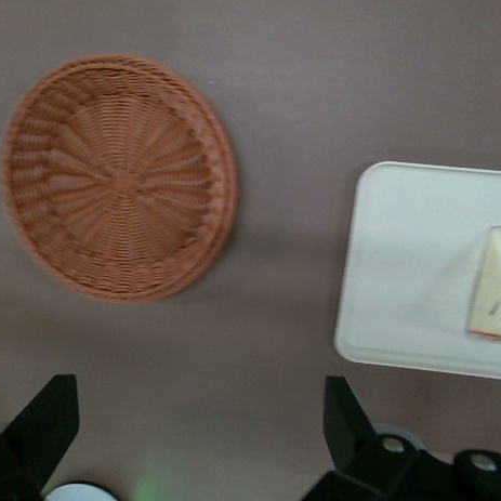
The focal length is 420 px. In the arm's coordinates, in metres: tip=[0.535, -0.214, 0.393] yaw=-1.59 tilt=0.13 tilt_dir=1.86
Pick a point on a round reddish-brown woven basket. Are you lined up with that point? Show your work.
Round reddish-brown woven basket: at (120, 182)
Spot straight below the gripper: (260, 226)
Gap right in the picture ≈ -0.178 m
Gap up in the picture ≈ 0.059 m
Picture right, in the arm's axes = (cos(yaw), sin(yaw)) = (cos(-1.59), sin(-1.59)) = (-0.019, -1.000)
Picture up, in the arm's axes = (-sin(yaw), cos(yaw)) = (1.000, -0.019)
Move = gap right × picture right + gap up × picture up = -0.178 × (-0.019, -1.000) + 0.059 × (1.000, -0.019) = (0.062, 0.177) m
Target = tip + move = (0.535, -0.214) + (0.062, 0.177) = (0.597, -0.037) m
Length of the move = √(0.062² + 0.177²) = 0.188 m
Lined up (within 0.02 m)? 0.188 ≥ 0.02, so no
